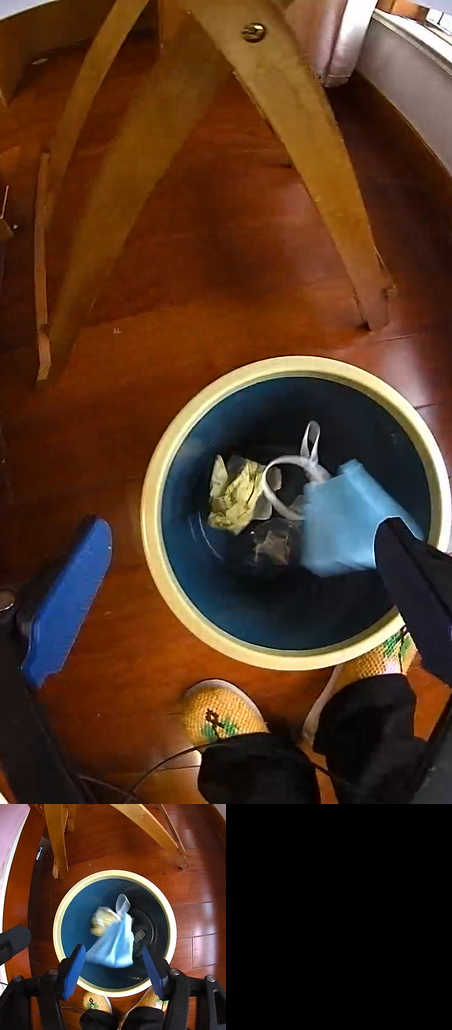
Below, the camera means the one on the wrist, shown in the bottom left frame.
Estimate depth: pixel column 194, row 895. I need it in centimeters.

43 cm

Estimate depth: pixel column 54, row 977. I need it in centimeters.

7 cm

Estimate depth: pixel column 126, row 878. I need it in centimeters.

24 cm

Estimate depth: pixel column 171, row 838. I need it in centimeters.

28 cm

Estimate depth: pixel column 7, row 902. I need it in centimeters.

32 cm

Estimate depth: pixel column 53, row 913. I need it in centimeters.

57 cm

